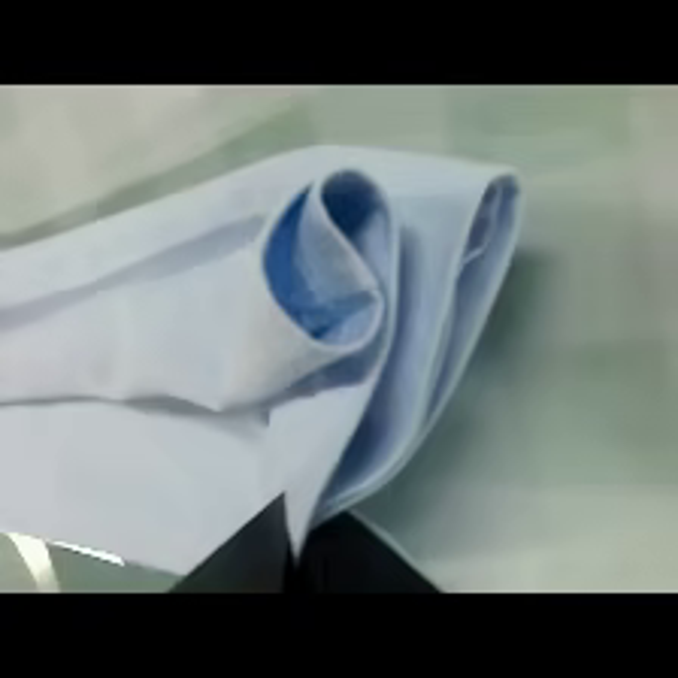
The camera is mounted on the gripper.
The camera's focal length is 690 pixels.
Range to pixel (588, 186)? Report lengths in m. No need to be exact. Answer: 0.16 meters
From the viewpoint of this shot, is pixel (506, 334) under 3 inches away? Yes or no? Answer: no
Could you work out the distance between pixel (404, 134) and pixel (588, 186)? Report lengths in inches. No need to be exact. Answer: 2 inches
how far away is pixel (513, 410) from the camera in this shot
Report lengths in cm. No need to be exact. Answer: 19 centimeters
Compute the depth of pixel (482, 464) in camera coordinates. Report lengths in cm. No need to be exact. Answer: 20 centimeters
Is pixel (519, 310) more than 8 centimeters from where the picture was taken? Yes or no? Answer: yes
